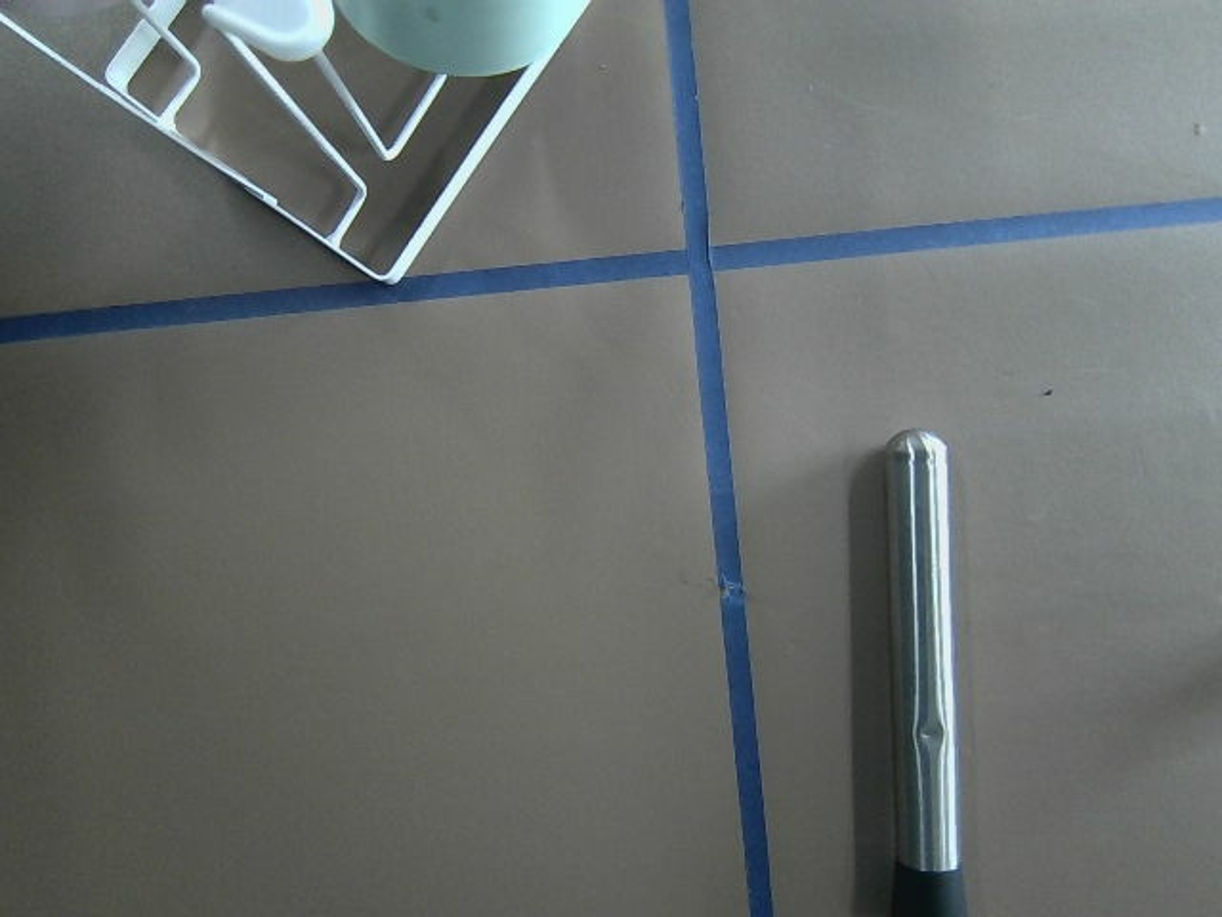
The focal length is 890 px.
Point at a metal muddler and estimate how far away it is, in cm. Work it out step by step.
Pixel: (919, 457)
Opposite edges: (893, 674), (954, 673)
Size in pixels = √((954 − 893)² + (674 − 673)²) = 61 px
True size ≈ 2.3 cm
Depth = focal length × true size ÷ size in pixels = 890 × 2.3 ÷ 61 = 33.6 cm
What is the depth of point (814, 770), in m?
0.367
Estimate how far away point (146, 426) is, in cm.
35.1
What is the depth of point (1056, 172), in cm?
35.5
